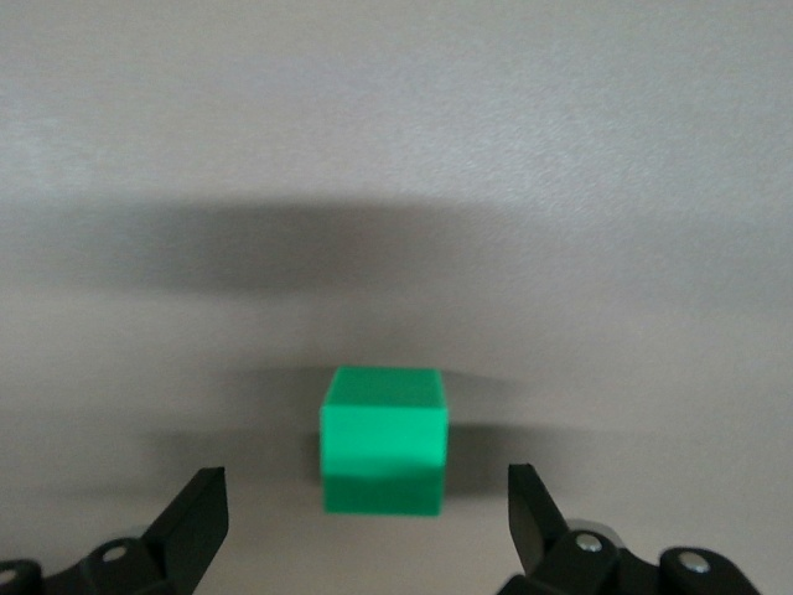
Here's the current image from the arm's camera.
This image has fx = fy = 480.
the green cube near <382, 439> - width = 3.5 cm.
